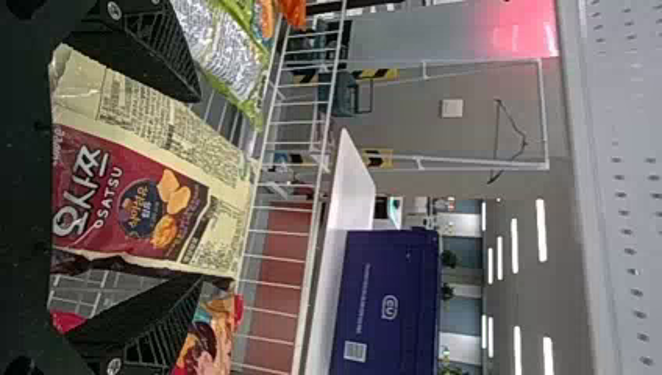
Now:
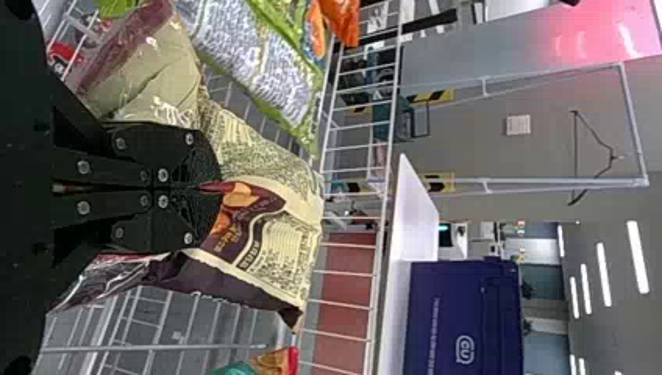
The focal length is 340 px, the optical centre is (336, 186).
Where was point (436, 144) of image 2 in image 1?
[377, 121]
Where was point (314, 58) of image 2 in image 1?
[262, 38]
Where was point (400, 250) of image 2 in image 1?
[337, 220]
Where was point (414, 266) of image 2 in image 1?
[350, 234]
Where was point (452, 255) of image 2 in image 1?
[386, 226]
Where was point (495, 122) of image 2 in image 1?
[432, 104]
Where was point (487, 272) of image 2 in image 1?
[413, 240]
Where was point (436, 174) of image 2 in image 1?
[376, 149]
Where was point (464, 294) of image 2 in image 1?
[392, 259]
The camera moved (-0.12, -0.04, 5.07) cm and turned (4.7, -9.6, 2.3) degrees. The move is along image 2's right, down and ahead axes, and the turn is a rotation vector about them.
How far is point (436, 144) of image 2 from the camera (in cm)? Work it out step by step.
In image 1: (377, 121)
Lens distortion: small
With the camera's turn undone = (377, 121) rotated by (-4.7, 9.6, -2.3) degrees = (433, 145)
Shift in x = 433 − 436 = -3 px, too small to triangulate
Depth by eye ≈ 220.6 cm
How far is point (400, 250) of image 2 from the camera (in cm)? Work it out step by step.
In image 1: (337, 220)
Lens distortion: small
With the camera's turn undone = (337, 220) rotated by (-4.7, 9.6, -2.3) degrees = (397, 248)
Shift in x = 397 − 400 = -3 px, too small to triangulate
Depth by eye ≈ 109.9 cm
